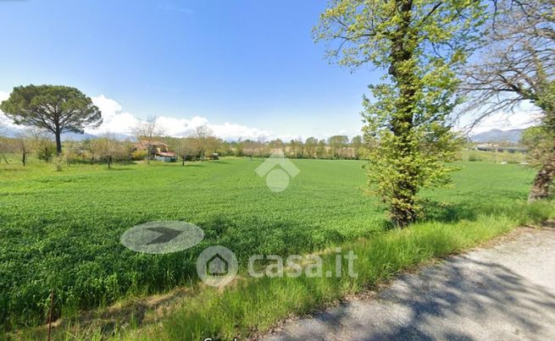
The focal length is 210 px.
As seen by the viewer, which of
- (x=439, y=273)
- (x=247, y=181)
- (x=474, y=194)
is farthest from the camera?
(x=247, y=181)

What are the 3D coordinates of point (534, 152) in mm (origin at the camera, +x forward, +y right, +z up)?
(8055, 9868, 684)

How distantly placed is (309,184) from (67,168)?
3427cm

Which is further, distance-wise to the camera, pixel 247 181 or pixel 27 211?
pixel 247 181

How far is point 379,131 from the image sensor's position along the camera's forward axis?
21.5ft

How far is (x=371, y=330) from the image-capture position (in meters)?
2.24

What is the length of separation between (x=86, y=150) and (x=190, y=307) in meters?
55.5

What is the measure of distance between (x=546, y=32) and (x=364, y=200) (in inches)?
401

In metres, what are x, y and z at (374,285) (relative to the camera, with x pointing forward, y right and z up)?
(3.07, 1.42, -1.69)

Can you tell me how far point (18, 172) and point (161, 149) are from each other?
50228 millimetres

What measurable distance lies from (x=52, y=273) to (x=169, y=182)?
18.3 m

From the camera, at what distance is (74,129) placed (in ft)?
136

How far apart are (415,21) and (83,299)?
403 inches

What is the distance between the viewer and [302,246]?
6492mm

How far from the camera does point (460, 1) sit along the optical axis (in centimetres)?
540

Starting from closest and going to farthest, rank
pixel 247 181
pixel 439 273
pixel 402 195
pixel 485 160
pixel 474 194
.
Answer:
pixel 439 273, pixel 402 195, pixel 474 194, pixel 247 181, pixel 485 160

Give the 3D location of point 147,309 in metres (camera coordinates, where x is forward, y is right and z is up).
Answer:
(3.69, -2.29, -2.44)

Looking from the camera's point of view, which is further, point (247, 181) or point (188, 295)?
point (247, 181)

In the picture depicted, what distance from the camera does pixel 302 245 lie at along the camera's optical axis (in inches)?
257

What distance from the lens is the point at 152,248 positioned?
5684 mm

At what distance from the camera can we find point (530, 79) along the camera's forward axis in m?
7.66

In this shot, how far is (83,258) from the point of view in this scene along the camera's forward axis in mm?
4957

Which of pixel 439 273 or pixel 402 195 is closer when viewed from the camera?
pixel 439 273
